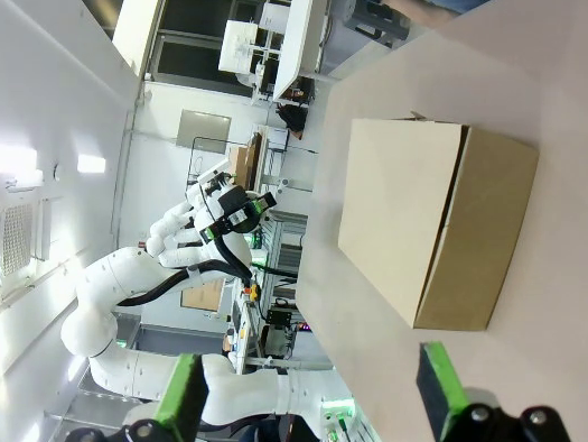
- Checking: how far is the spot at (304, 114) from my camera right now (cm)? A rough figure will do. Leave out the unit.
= 491
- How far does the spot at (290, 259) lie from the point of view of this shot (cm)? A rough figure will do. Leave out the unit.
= 267
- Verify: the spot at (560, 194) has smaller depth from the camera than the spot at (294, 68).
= yes
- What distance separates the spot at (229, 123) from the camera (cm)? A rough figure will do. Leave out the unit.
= 584
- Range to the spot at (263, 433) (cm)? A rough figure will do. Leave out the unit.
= 243
